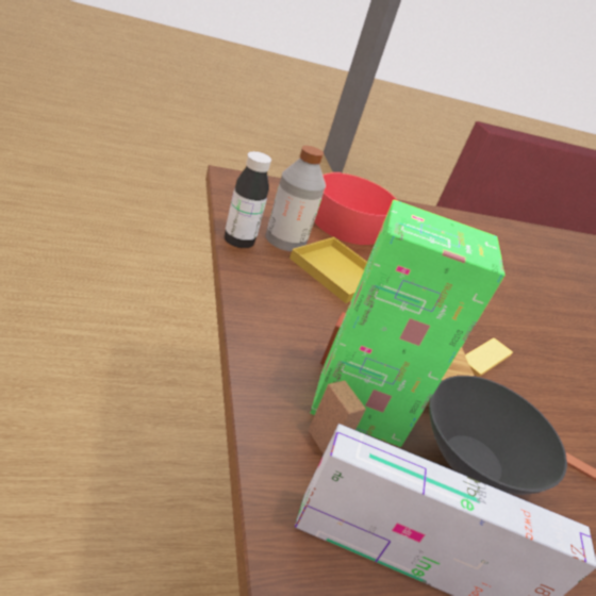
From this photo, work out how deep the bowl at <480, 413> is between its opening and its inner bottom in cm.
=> 5.0
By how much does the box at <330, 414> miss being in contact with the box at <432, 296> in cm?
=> 0.9
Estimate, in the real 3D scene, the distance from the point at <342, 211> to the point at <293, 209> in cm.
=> 10.6
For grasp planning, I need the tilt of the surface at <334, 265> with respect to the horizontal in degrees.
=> 0
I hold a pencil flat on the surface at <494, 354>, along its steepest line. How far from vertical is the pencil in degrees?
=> 89
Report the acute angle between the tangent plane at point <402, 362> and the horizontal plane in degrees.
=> 90
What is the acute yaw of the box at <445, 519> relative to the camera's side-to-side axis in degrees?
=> 16
